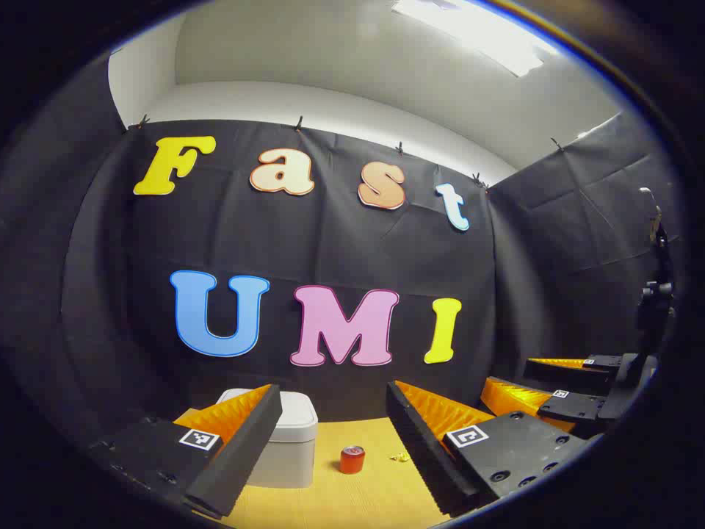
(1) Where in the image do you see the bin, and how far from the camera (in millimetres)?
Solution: column 296, row 440, 299 millimeters
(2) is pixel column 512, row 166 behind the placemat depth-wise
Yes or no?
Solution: placemat not found
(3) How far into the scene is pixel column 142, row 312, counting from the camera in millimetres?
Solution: 546 millimeters
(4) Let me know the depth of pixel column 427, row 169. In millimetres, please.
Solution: 1036 millimeters
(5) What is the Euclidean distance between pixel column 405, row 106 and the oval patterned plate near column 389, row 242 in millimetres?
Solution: not in frame
